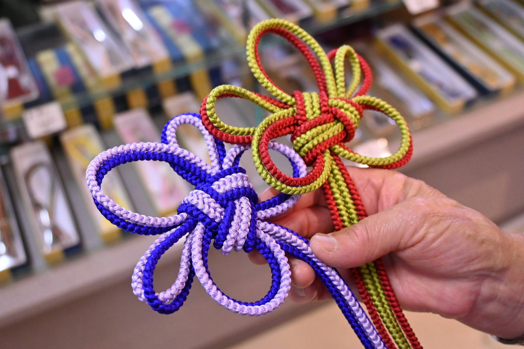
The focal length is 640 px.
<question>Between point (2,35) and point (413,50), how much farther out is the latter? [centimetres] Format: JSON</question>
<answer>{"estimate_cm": 16.0}</answer>
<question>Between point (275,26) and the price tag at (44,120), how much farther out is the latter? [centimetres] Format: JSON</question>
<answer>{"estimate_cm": 23.0}</answer>
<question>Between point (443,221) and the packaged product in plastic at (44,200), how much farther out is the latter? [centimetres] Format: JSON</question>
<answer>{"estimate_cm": 22.8}</answer>
